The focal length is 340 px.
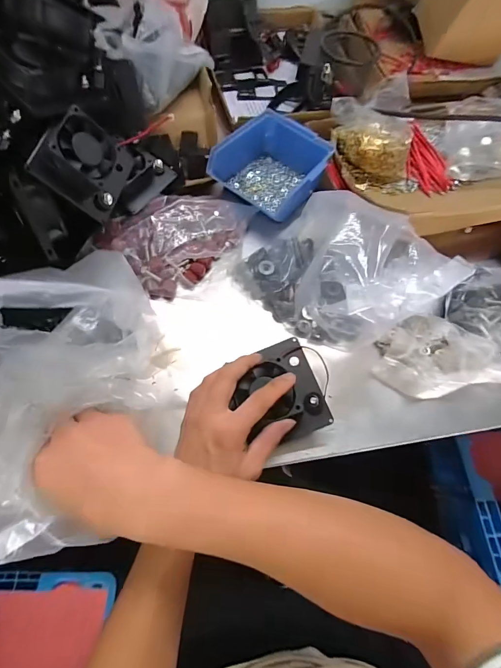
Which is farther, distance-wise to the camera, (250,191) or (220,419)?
(250,191)

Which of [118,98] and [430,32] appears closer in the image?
[118,98]

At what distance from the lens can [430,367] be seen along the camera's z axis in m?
0.391

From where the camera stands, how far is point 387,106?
0.499 m

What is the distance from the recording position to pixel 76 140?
329 millimetres

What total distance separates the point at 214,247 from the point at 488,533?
558mm

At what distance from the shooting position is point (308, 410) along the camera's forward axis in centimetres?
34.5

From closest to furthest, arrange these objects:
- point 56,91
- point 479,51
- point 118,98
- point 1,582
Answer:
point 56,91, point 118,98, point 479,51, point 1,582

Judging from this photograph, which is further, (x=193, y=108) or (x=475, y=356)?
(x=193, y=108)

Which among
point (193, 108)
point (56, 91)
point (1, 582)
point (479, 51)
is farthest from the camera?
point (1, 582)

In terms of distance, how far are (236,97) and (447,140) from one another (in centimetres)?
35.7

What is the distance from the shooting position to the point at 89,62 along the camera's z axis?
359mm

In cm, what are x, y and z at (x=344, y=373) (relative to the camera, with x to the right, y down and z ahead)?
(11.0, 4.5, 40.1)

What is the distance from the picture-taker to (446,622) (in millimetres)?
217

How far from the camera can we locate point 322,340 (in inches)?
16.00

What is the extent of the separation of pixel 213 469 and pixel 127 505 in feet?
0.245

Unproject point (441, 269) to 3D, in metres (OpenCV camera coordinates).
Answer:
(0.197, -0.067, 0.356)

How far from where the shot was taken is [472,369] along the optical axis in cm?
38.3

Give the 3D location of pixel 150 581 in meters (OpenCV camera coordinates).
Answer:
(-0.083, 0.204, 0.281)

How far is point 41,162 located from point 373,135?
0.421m

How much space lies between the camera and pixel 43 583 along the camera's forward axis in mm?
682

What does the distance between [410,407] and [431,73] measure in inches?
24.94

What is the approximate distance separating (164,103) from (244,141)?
0.114 metres
